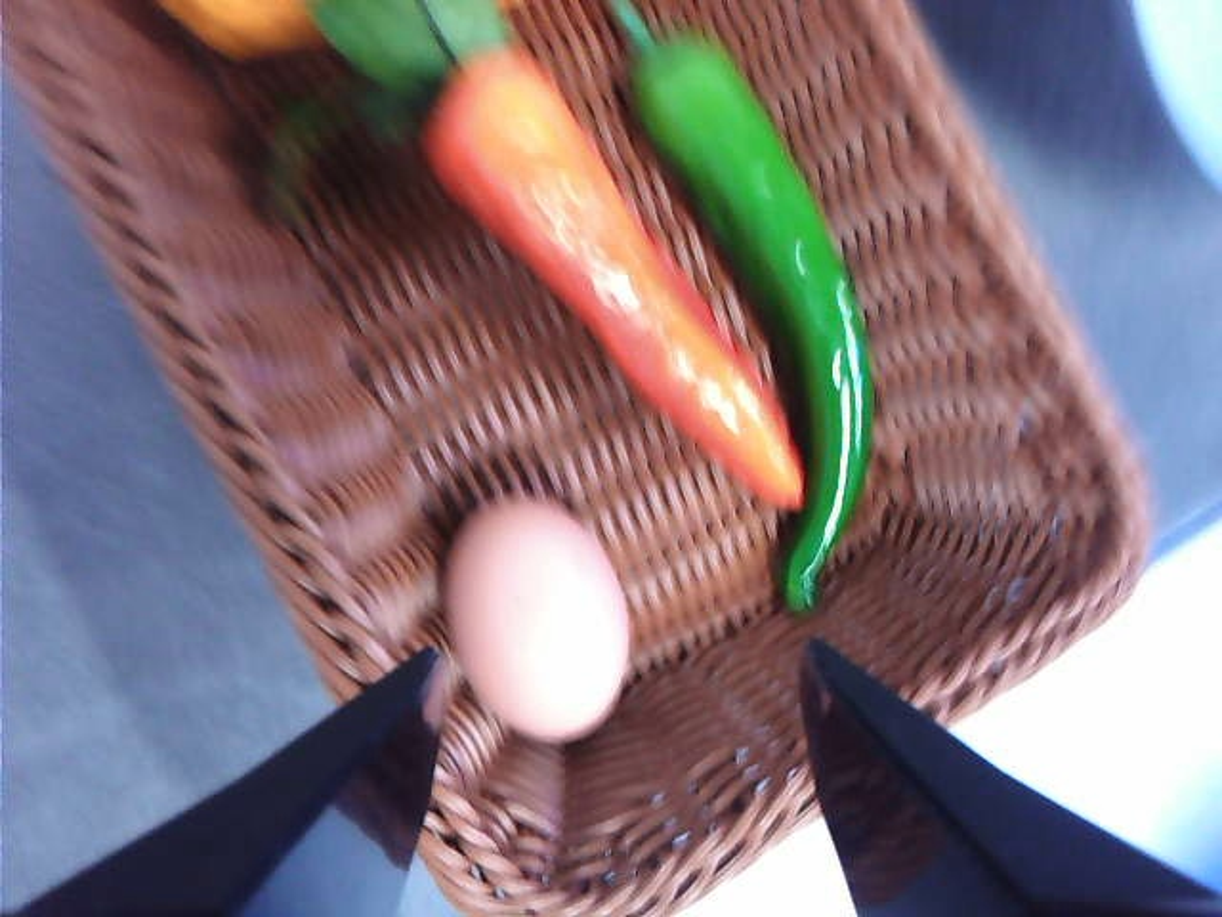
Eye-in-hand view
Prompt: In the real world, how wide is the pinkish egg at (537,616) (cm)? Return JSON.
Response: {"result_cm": 4.4}

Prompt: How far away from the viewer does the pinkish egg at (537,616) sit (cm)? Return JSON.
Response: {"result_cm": 21.0}

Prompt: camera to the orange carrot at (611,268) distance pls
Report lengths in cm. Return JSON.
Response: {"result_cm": 22.9}

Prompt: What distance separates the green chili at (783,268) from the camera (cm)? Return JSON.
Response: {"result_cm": 23.8}

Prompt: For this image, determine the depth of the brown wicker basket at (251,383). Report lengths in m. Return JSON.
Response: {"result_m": 0.189}

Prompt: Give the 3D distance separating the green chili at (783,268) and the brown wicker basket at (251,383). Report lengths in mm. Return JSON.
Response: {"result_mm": 138}

